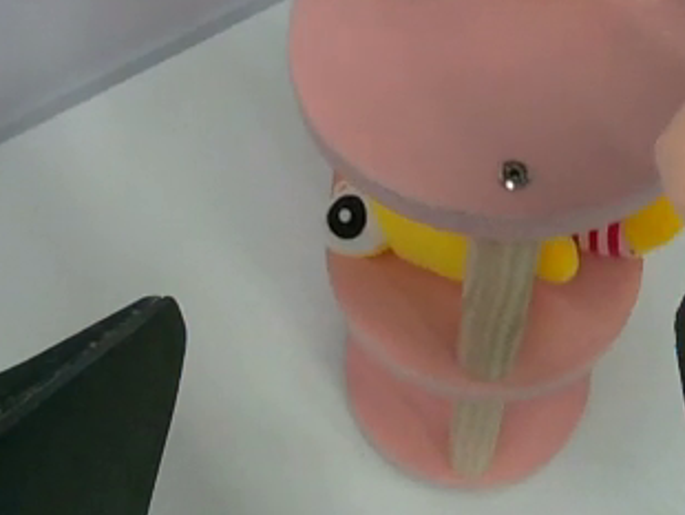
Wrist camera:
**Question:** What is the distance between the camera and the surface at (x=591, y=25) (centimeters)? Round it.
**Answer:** 34

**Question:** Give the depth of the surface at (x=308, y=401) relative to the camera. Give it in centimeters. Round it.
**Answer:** 65

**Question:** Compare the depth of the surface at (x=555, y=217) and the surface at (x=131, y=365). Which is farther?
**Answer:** surface at (x=555, y=217)

